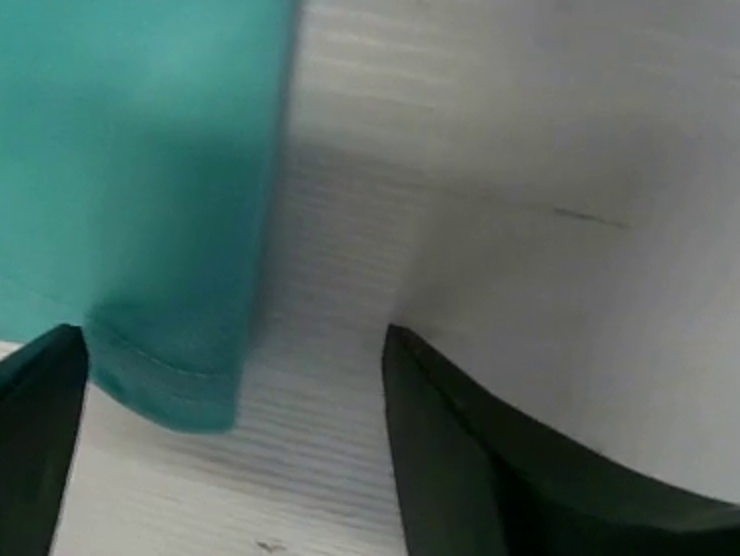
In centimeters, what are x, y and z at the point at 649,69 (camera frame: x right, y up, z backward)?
(3.8, 2.9, -11.3)

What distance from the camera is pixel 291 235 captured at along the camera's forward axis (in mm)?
141

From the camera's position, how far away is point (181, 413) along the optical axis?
0.155 m

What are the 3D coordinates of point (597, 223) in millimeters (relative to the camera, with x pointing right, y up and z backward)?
(35, 9, -129)

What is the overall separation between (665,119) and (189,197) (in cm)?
7.3

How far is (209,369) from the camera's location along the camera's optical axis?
0.148m

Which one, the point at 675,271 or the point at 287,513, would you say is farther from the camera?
the point at 287,513

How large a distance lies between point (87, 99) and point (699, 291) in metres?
0.103

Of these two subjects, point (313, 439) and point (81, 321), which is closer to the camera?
point (81, 321)

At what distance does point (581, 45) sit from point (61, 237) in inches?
3.60

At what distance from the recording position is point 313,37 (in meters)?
0.117

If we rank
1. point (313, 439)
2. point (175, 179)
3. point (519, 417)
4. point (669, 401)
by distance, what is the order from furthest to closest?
1. point (313, 439)
2. point (669, 401)
3. point (175, 179)
4. point (519, 417)

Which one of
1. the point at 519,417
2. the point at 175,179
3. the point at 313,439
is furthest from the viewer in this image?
the point at 313,439

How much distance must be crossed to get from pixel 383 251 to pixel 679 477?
73 millimetres

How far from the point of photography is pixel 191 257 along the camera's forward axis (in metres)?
0.136

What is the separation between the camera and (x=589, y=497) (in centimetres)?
7.6

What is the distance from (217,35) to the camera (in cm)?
11.2

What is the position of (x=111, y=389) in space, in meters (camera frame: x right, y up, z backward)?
(-0.052, -0.023, -0.154)

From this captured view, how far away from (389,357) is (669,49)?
66 mm

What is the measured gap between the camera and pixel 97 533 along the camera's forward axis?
21.0cm

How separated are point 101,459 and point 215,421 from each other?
4.8 cm

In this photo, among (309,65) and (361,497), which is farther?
(361,497)

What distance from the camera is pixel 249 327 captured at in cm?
15.5
